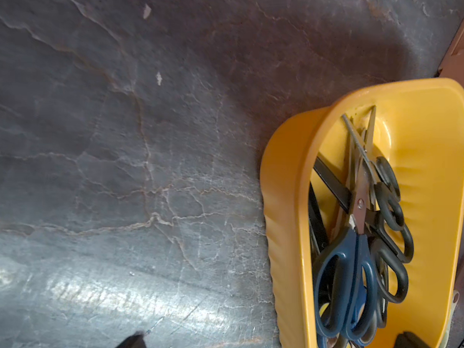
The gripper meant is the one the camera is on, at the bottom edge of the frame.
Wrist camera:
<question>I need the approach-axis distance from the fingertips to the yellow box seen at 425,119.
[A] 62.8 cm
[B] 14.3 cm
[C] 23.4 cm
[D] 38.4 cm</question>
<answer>B</answer>
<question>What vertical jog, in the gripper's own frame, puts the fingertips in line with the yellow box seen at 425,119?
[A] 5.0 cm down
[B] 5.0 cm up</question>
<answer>B</answer>
